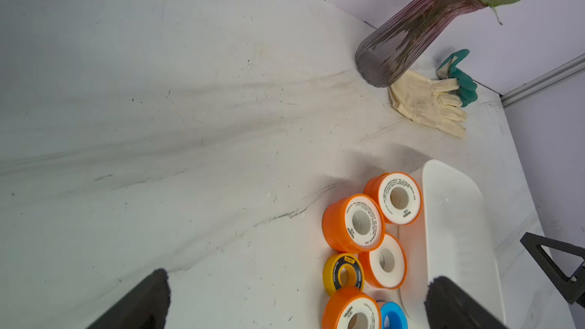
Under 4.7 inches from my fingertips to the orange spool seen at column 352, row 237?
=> No
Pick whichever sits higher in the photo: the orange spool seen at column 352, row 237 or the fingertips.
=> The orange spool seen at column 352, row 237
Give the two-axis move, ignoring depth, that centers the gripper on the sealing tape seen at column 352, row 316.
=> Right: 2.1 inches, down: 8.6 inches
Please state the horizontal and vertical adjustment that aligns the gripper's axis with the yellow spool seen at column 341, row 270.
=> Right: 1.8 inches, down: 8.1 inches
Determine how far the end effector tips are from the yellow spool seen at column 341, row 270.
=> 10.7 inches
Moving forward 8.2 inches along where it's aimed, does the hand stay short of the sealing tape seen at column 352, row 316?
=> No
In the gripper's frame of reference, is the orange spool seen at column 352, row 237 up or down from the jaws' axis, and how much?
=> Down: 6.3 inches
